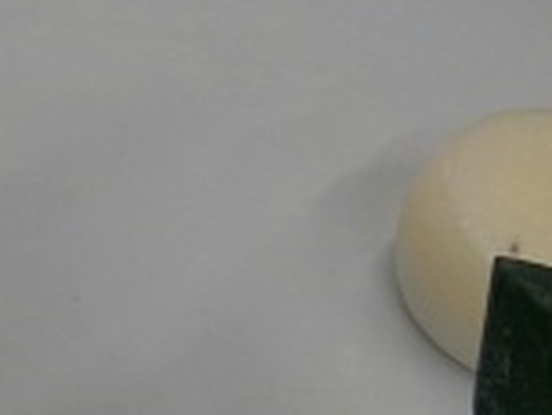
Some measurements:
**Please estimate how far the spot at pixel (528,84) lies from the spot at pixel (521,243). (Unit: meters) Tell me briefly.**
My estimate is 0.106 m.

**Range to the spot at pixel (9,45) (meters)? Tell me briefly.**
The camera is 0.240 m from the spot at pixel (9,45).

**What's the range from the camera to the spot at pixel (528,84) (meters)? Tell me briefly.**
I'd say 0.267 m.

